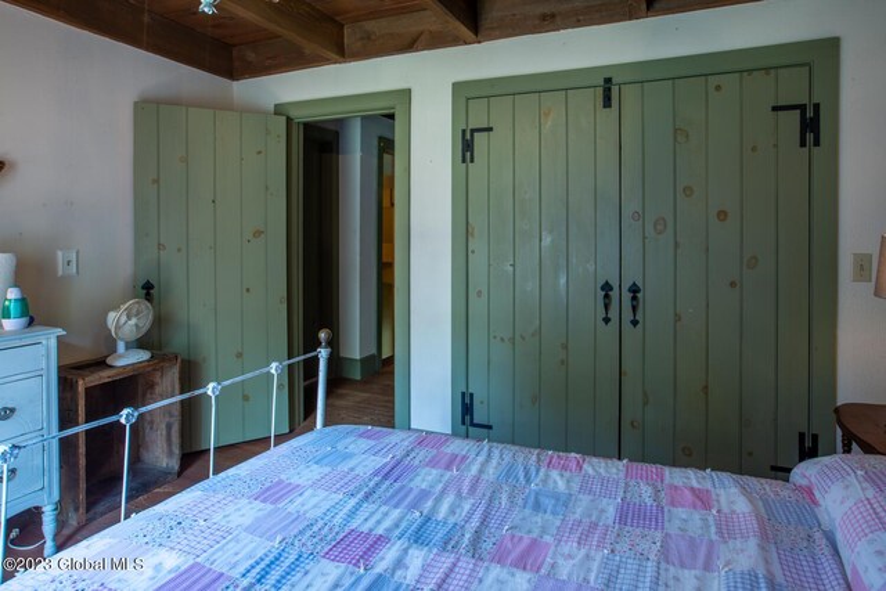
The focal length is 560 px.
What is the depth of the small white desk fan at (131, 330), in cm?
263.7
